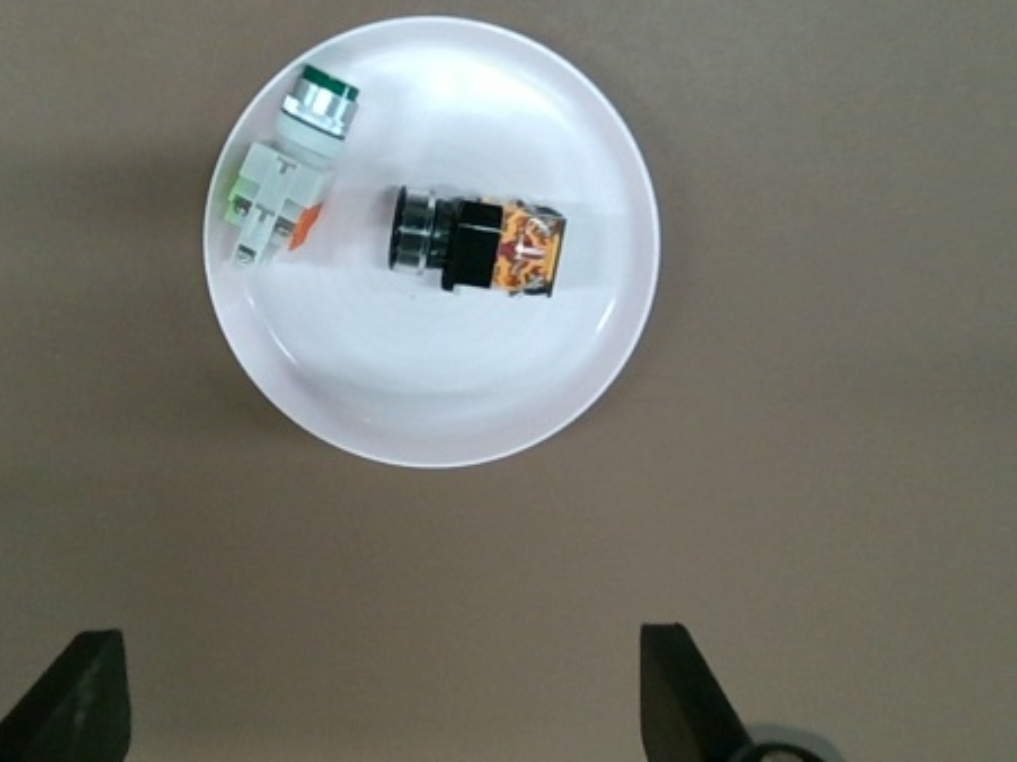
If the switch were knocked straight sideways toward the closer of the photo's left and right edges, which edge would it head for, right or left?
left
If the switch must leave the photo by the nearest side, which way does it travel, left or right?
left
